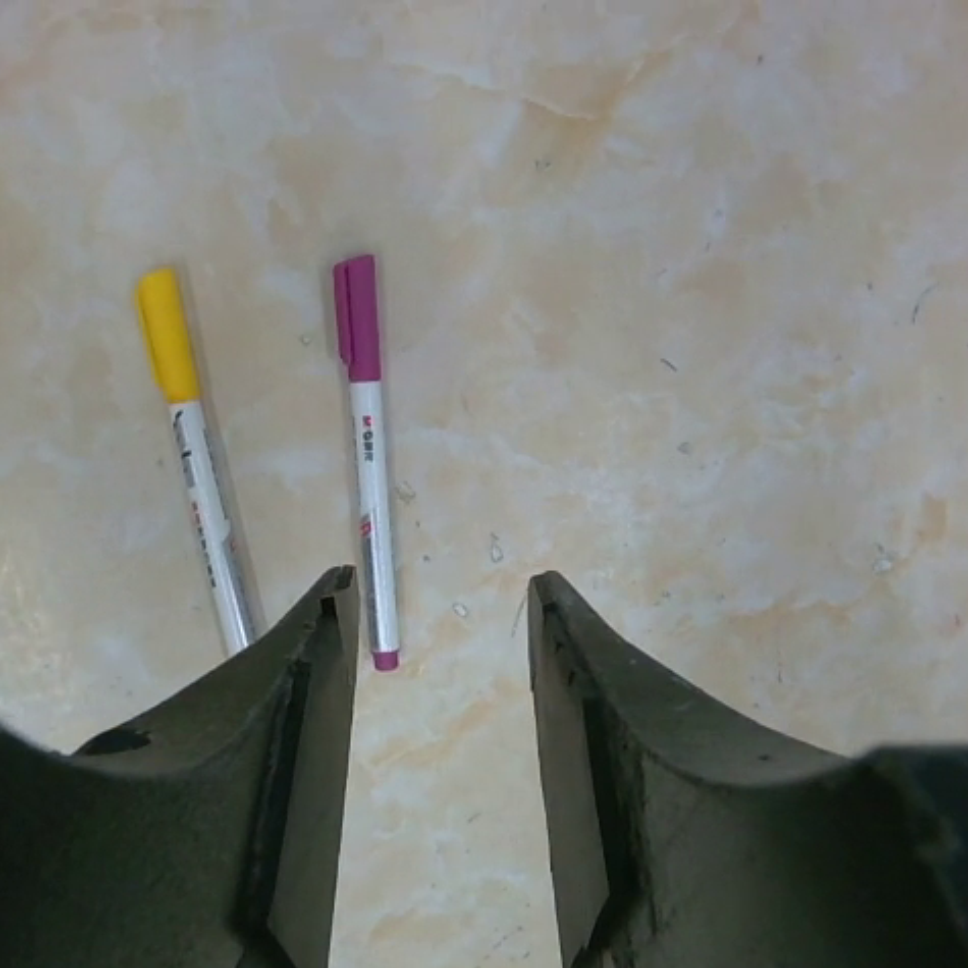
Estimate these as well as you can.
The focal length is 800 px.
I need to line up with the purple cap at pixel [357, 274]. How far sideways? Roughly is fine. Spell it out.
One inch left.
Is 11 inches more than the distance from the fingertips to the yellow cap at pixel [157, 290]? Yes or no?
Yes.
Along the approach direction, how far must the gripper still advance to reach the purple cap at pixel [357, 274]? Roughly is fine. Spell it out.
Five inches.
